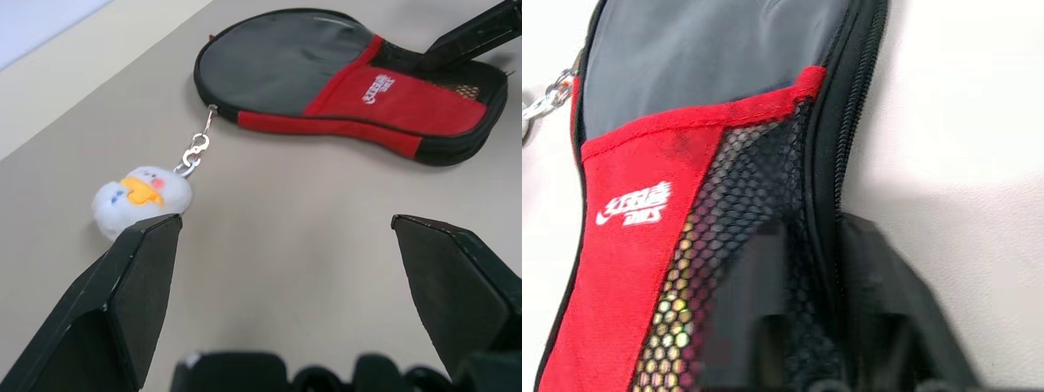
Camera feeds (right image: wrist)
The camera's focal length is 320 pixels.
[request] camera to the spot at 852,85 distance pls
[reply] 0.10 meters
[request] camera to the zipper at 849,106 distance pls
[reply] 0.10 meters
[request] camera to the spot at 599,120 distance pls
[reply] 0.16 meters
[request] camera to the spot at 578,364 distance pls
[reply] 0.11 meters
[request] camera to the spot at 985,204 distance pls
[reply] 0.10 meters
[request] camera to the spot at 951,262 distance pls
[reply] 0.10 meters
